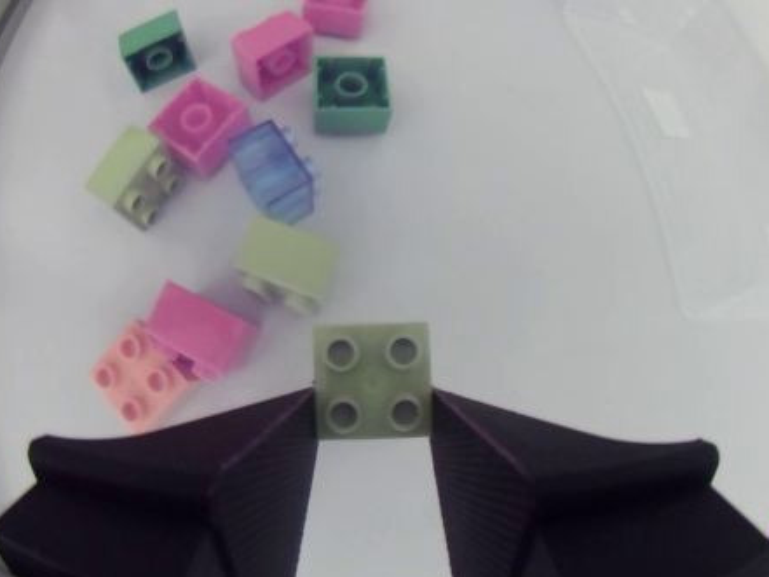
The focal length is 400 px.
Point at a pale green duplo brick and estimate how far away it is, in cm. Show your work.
Pixel: (375, 382)
Endpoints: (314, 383), (429, 379)
Size in the image = sqrt((429 - 314)^2 + (383 - 379)^2) = 115 px
Real size: about 3.0 cm
Distance from the camera = focal length * real size / size in the image = 400 * 3.0 / 115 = 10.4 cm
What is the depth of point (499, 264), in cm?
16.8
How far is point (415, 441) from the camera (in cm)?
15.0
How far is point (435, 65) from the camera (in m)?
0.18
